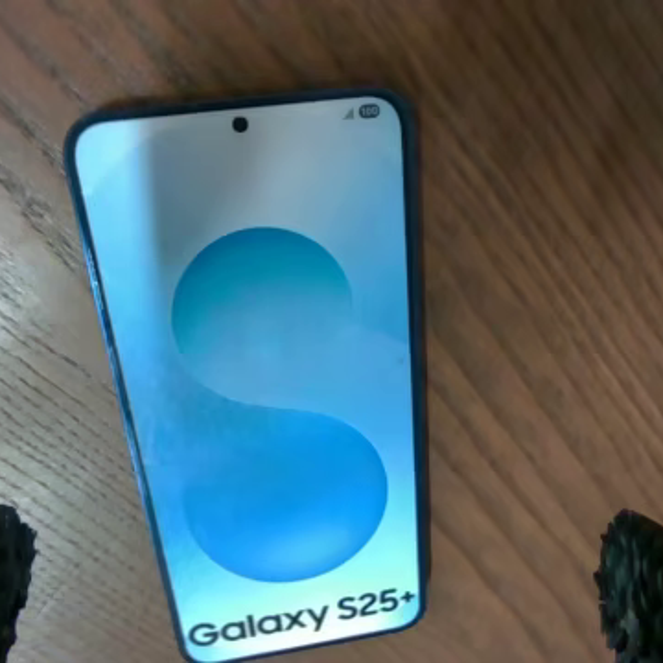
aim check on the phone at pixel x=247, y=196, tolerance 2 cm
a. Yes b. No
b
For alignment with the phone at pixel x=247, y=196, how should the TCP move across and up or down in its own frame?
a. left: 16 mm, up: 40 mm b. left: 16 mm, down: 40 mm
a
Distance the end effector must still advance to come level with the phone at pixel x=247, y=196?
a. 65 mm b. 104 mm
a
